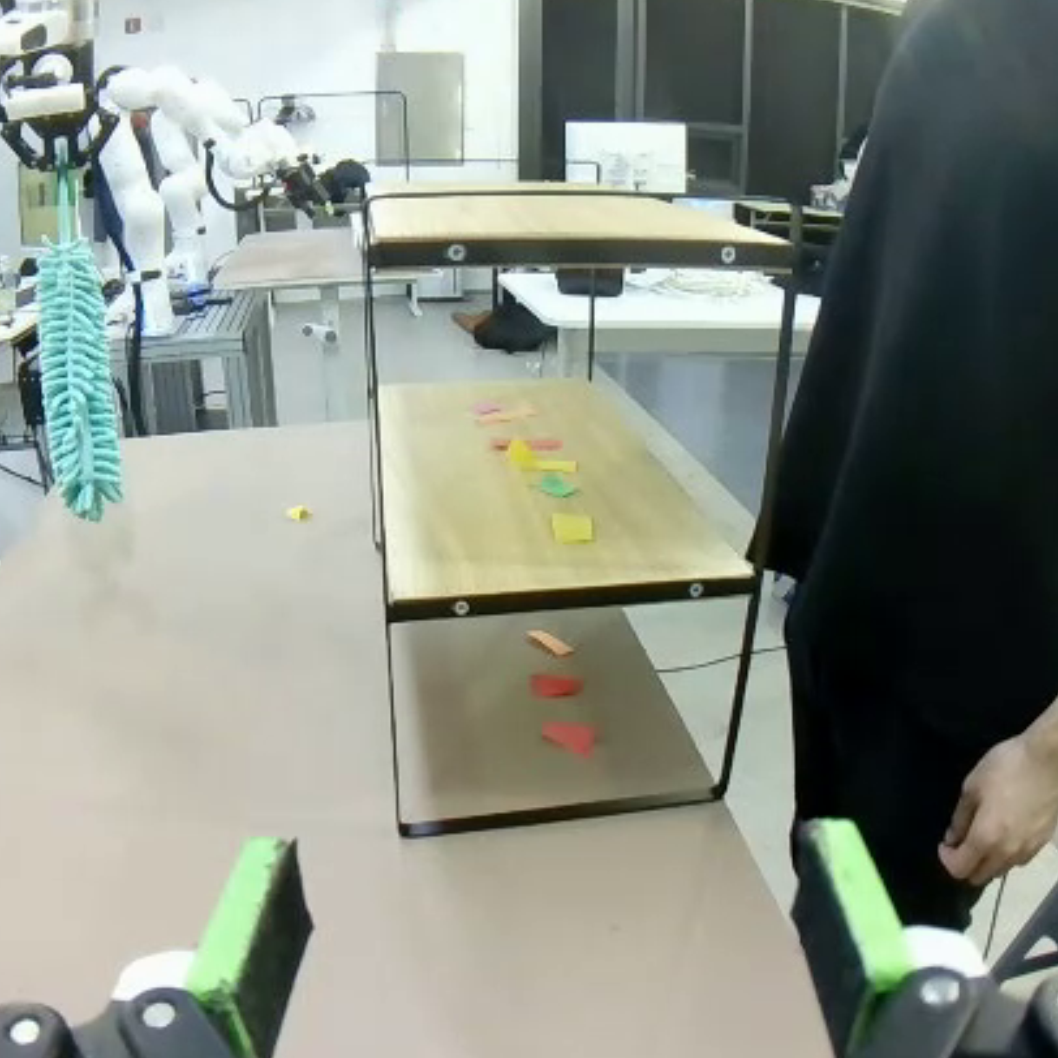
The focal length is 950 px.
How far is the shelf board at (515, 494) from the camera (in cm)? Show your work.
Physical size: about 19.1 cm
Edges: (383, 504), (677, 482)
Size in pixels = sqrt((677 - 383)^2 + (504 - 482)^2) = 295 px
Depth = focal length * physical size / size in pixels = 950 * 19.1 / 295 = 61.5 cm
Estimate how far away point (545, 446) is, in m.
0.669
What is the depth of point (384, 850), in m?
0.533
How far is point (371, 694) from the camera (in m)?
0.685
